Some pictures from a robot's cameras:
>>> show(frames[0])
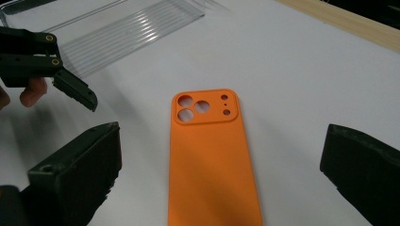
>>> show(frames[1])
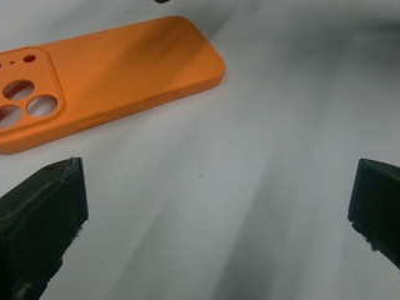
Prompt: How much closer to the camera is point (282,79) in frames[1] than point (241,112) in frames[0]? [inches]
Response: 1.2 inches

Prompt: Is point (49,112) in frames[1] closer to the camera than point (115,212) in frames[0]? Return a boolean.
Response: true

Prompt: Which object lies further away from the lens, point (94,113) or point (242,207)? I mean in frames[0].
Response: point (94,113)

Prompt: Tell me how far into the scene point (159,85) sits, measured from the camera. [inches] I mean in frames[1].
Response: 6.7 inches

